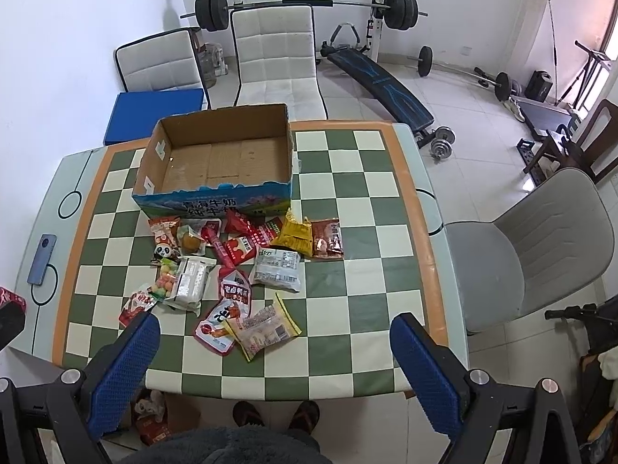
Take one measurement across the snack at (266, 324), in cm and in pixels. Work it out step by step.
Physical size ≈ 10.6 cm
Opposite edges: (236, 341), (288, 313)
Size in pixels = √((288 − 236)² + (341 − 313)²) = 59 px
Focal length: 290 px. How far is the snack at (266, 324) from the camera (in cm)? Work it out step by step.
Depth = focal length × physical size ÷ size in pixels = 290 × 10.6 ÷ 59 = 52.1 cm
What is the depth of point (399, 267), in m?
0.535
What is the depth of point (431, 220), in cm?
57.6
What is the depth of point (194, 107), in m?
1.131
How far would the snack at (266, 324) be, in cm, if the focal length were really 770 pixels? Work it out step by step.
Depth = focal length × physical size ÷ size in pixels = 770 × 10.6 ÷ 59 = 138.3 cm
